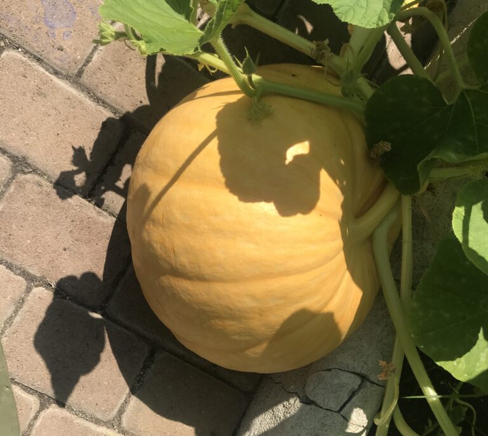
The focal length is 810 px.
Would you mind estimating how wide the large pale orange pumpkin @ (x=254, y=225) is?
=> Around 44.7 centimeters, I'd say.
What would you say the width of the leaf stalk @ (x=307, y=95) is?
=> That'd be about 1.5 centimeters.
